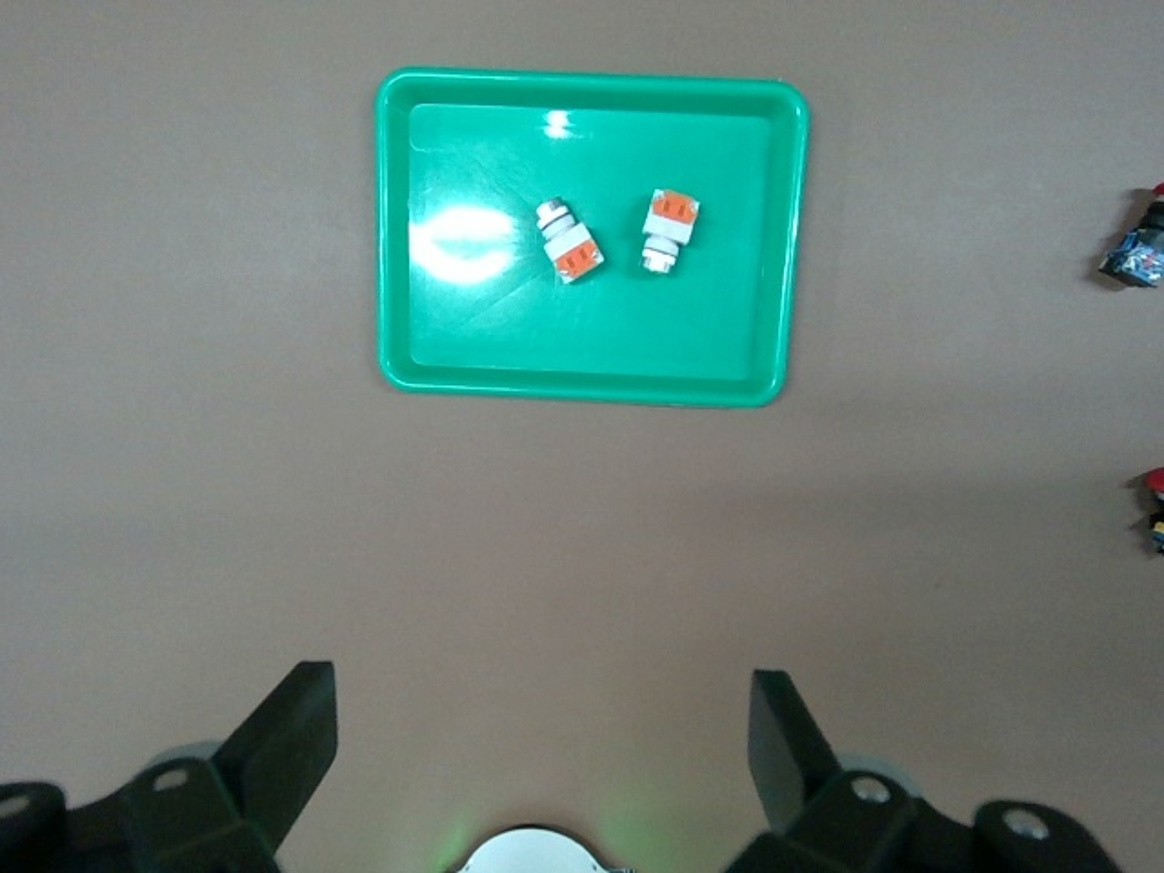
Find the true width of the green tray. Answer in centimetres. Digits only.
33.5
How far away does the green tray sit from the point where this was shot? Answer in centimetres. Digits only.
57.4
